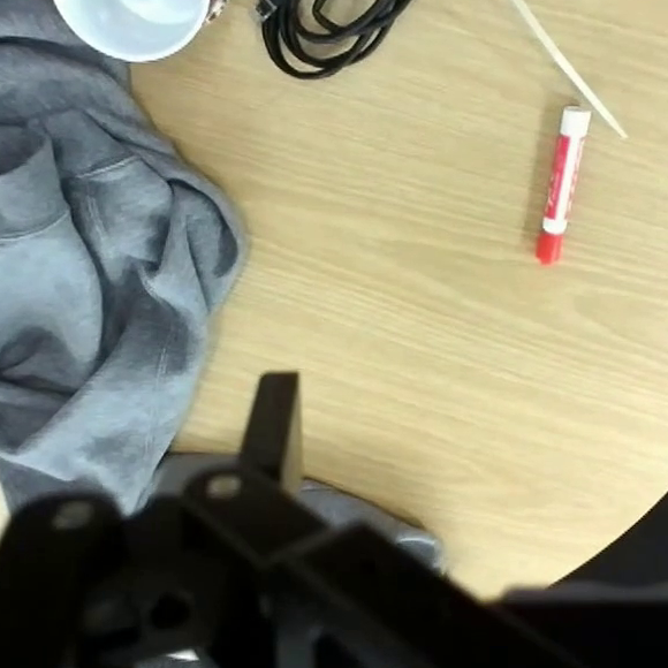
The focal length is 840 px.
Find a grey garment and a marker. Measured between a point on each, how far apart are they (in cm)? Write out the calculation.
Grey garment: at (45, 283), depth ~ 58.3 cm
Marker: at (577, 116), depth ~ 59.2 cm
Gap across the image ~ 38.7 cm
Depth gap = 59.2 - 58.3 = 0.9 cm
Total distance = sqrt(gap across the image**2 + depth gap**2) = sqrt(38.7**2 + 0.9**2) = 38.7 cm
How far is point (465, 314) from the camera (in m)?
0.682
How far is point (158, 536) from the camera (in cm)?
11.2
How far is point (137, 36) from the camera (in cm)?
52.1
